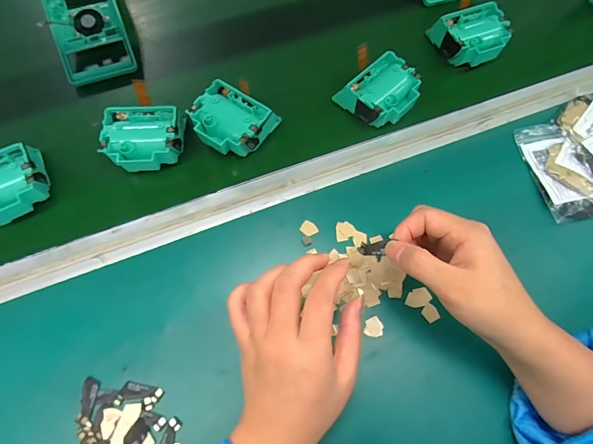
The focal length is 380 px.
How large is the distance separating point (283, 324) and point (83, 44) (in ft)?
1.414

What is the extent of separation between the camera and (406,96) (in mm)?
424

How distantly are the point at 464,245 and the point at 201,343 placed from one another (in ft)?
0.822

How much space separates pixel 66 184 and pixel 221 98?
0.197 m

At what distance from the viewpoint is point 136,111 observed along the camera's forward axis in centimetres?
41.3

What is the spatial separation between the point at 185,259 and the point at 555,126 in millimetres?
439

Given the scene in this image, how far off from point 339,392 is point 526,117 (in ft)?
1.222

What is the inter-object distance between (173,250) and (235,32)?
0.415 m

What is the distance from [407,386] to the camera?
349mm

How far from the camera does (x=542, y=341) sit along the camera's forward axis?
277 millimetres

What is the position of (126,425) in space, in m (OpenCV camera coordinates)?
(-0.145, 0.174, 0.330)

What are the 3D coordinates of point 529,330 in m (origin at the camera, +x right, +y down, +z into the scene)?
(0.172, 0.080, 0.276)

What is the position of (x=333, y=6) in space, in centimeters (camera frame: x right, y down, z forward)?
(5.8, -33.3, 58.5)

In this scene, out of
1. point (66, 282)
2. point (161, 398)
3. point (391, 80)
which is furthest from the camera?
point (391, 80)

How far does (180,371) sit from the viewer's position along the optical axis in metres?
0.352

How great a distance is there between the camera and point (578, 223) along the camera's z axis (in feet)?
1.318

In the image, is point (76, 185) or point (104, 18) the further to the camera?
point (104, 18)

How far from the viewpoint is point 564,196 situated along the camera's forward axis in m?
0.400

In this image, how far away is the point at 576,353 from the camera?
0.934ft

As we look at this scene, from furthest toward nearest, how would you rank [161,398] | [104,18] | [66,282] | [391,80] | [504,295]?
[104,18] → [391,80] → [66,282] → [161,398] → [504,295]

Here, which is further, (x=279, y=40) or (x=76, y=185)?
(x=279, y=40)

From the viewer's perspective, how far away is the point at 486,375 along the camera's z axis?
1.137ft

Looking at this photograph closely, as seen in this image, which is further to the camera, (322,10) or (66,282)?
(322,10)
